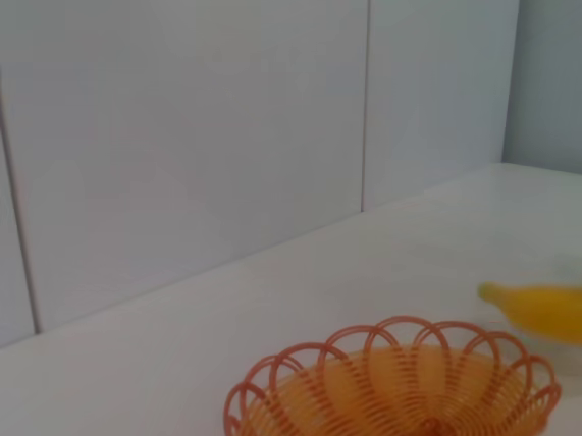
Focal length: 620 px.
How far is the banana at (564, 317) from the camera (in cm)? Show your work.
Physical size ≈ 3.1 cm
Edge pixels: (564, 341), (566, 288)
Apparent size = √((566 - 564)² + (341 - 288)²) = 53 px
Distance from the camera = focal length × physical size / apparent size = 620 × 3.1 / 53 = 36.3 cm
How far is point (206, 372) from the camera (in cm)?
40.3
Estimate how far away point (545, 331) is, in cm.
36.9
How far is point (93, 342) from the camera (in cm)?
43.6
